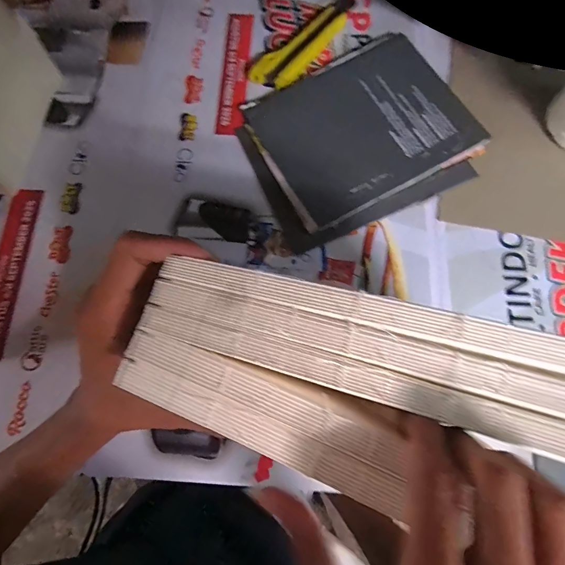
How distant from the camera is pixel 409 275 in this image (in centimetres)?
34.0

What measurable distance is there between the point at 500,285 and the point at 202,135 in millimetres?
347

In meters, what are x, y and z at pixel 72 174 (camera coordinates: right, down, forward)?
(-0.222, -0.114, 0.358)

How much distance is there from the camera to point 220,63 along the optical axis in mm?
401

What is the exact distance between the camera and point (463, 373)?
16.5cm

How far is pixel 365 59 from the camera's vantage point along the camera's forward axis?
1.283 feet

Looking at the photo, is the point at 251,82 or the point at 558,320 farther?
the point at 251,82

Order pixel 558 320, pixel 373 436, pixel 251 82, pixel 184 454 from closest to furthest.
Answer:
pixel 373 436 → pixel 184 454 → pixel 558 320 → pixel 251 82

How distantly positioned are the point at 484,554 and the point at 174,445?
0.811 feet

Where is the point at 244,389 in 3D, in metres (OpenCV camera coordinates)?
(-0.018, 0.050, 0.161)

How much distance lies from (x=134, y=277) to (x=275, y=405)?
0.327ft

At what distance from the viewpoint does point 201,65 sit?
1.317 ft

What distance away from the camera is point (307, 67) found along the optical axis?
0.396 meters

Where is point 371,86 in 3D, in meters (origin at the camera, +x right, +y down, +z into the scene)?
(0.099, -0.219, 0.381)

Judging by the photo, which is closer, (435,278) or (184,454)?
(184,454)

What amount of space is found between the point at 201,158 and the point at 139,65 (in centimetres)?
14.8

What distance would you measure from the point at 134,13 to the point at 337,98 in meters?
0.271

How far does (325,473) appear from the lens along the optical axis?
156 mm

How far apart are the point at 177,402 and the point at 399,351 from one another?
10.9 cm

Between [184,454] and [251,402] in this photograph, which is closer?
[251,402]

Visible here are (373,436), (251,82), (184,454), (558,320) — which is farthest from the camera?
(251,82)

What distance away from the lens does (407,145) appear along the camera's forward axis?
36.2 centimetres

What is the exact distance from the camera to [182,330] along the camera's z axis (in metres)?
0.168
